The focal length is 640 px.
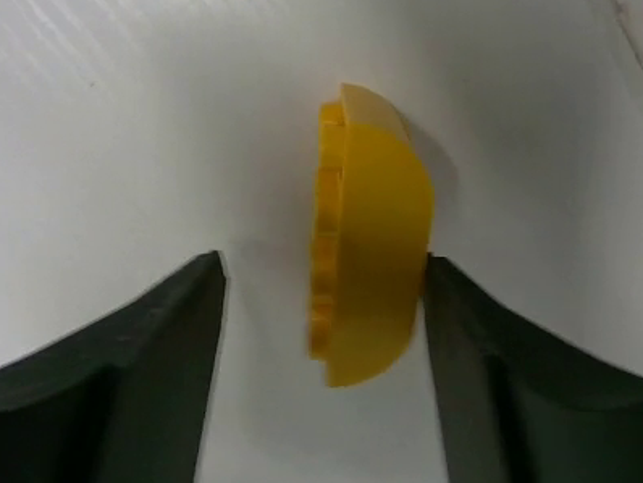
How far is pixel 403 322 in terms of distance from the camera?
13.7cm

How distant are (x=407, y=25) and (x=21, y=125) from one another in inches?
3.64

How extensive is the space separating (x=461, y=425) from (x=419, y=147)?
0.070 metres

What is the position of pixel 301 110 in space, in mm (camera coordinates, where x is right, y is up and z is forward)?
(-5, 31, 147)

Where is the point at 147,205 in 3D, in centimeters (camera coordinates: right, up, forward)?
(-4.3, 0.9, 15.9)

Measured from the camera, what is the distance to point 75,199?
0.158 meters

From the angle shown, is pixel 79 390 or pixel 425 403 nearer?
pixel 79 390

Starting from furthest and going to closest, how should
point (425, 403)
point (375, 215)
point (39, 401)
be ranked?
point (425, 403) > point (375, 215) > point (39, 401)

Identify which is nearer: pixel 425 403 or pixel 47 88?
pixel 47 88

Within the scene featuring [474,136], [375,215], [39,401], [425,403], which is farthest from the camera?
[425,403]

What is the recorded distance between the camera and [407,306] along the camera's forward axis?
135mm

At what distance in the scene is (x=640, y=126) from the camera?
14.9cm

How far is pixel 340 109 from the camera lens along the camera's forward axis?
134mm

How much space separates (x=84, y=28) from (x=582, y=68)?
11.3cm

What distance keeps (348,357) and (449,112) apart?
61mm

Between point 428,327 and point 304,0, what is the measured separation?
0.256 ft

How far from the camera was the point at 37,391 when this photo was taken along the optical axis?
74 mm

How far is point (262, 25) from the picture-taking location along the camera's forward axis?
0.138m

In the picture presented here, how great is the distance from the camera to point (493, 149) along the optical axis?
5.98 inches

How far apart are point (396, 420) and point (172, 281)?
95 mm

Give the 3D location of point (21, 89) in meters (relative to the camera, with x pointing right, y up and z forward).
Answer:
(-0.068, 0.035, 0.145)

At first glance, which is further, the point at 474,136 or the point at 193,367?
the point at 474,136

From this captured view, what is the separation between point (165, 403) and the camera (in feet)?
0.358
